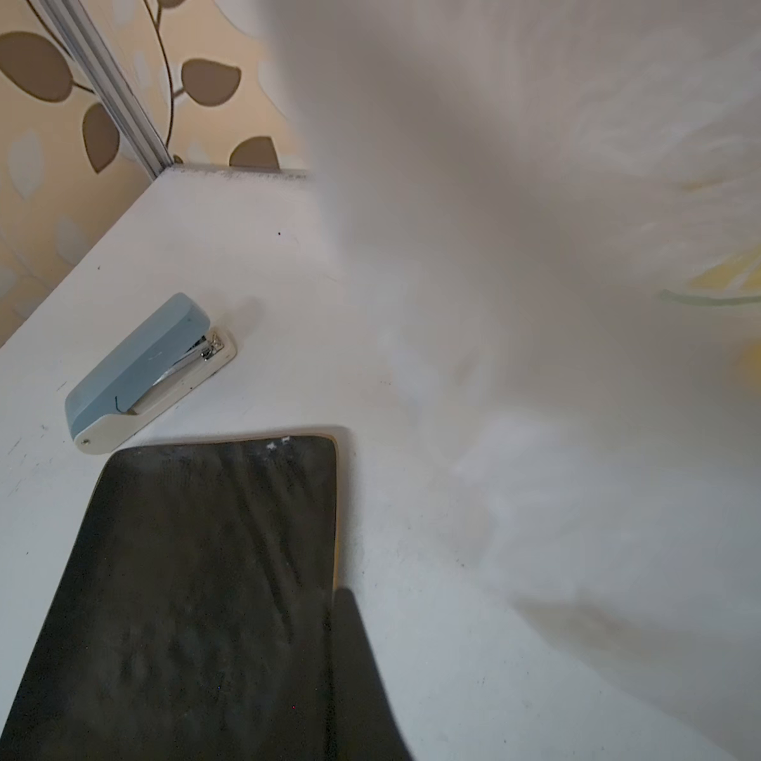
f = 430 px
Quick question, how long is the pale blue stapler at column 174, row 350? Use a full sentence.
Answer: The longest measurement of the pale blue stapler at column 174, row 350 is around 14.4 centimeters.
